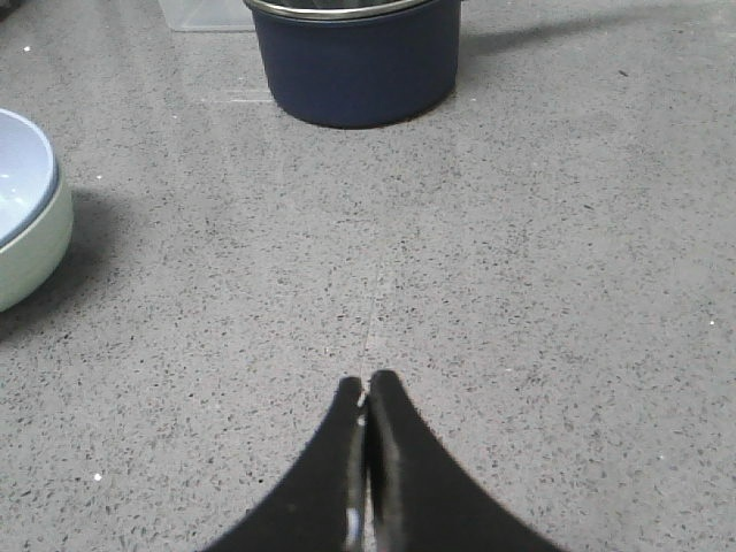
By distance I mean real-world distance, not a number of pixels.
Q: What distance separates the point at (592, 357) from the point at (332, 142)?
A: roughly 241 millimetres
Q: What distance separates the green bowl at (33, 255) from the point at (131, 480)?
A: roughly 132 millimetres
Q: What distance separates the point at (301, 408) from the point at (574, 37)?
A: roughly 421 millimetres
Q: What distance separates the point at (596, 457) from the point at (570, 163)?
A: roughly 208 millimetres
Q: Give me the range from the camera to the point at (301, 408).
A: roughly 268 millimetres
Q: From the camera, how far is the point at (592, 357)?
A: roughly 276 millimetres
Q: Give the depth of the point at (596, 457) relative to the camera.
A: roughly 242 millimetres
